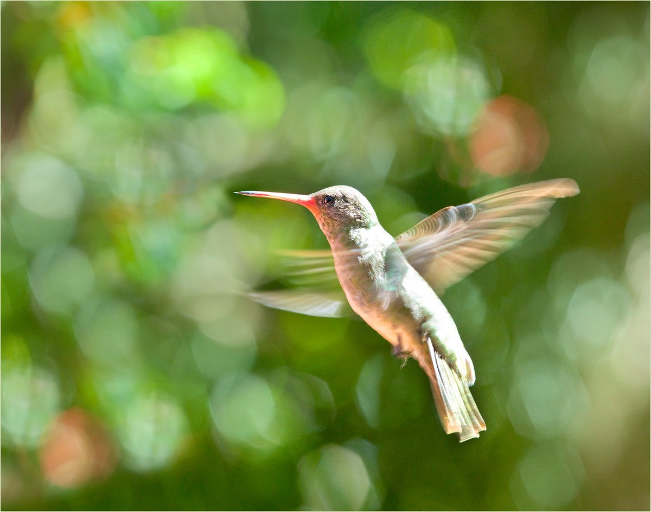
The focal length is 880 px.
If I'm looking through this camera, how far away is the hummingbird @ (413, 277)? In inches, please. 9.5
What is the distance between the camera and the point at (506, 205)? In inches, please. 8.1
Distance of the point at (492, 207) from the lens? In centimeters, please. 20.6
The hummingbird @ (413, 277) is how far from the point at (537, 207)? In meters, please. 0.049
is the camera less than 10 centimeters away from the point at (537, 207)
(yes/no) No
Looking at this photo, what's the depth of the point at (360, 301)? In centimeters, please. 21.8
